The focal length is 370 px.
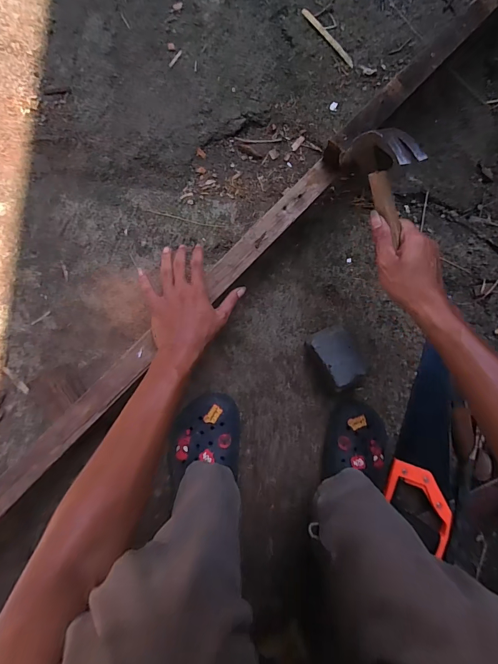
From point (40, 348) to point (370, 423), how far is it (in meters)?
0.564

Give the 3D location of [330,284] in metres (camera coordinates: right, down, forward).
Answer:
(0.154, -0.092, 0.655)

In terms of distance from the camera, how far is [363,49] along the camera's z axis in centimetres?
61.7

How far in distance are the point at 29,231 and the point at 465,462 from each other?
0.861 m

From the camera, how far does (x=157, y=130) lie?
2.067ft

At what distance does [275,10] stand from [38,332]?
0.738 m

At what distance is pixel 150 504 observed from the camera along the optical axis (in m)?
0.668

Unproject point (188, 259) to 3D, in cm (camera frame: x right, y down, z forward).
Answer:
(-8.5, -11.3, 53.6)

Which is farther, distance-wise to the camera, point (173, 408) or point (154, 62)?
point (154, 62)

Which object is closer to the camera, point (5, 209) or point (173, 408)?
point (173, 408)

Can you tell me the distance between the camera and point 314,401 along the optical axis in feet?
2.192

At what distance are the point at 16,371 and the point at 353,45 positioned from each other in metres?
0.849

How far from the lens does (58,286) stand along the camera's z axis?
25.58 inches

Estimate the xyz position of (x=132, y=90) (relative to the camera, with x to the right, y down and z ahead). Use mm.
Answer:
(-211, -444, 622)

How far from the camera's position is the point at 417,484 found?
0.656 metres

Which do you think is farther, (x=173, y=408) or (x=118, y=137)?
(x=118, y=137)

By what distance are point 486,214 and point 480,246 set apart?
0.237 feet

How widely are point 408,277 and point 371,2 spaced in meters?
0.637

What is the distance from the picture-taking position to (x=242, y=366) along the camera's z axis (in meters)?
0.668

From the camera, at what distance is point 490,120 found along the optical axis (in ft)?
2.054

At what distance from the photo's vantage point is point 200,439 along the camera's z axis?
62.4cm
